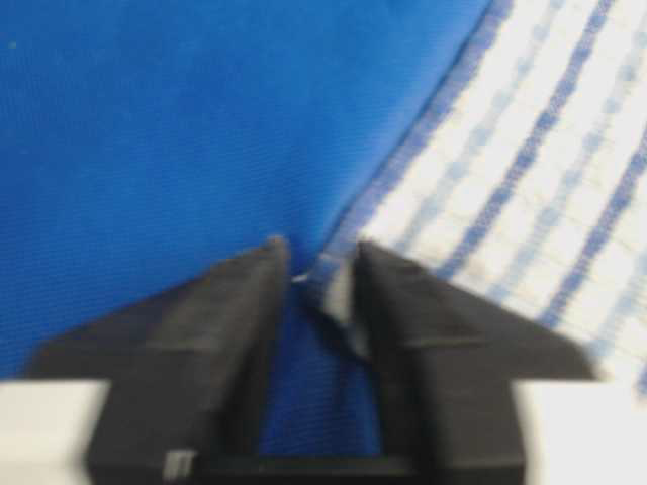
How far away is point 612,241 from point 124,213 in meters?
0.115

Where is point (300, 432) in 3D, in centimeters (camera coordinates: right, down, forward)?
(-0.2, 4.2, 13.9)

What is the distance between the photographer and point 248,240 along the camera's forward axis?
0.491 feet

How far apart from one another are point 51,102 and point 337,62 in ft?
0.240

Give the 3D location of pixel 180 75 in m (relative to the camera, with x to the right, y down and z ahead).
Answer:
(-0.033, -0.041, 0.163)

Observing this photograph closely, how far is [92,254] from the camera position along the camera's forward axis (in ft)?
0.492

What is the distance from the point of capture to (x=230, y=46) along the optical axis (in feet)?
0.542

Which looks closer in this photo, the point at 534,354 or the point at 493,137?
the point at 534,354

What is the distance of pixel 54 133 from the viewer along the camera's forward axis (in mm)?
159

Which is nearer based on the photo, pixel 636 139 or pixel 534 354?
pixel 534 354

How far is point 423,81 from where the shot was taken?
162 millimetres

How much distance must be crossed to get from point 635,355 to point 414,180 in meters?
0.063

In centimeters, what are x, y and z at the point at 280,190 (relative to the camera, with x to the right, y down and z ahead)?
(-0.7, -1.1, 15.3)

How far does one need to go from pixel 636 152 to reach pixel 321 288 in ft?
0.276

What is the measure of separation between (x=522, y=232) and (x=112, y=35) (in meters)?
0.115

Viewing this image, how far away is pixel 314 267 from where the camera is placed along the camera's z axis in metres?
0.149

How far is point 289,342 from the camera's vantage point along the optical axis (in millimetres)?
144

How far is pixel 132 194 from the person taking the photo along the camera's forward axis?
0.154 m

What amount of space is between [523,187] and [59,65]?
0.121 metres

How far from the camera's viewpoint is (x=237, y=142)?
15.7 centimetres

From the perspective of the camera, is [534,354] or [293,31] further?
[293,31]
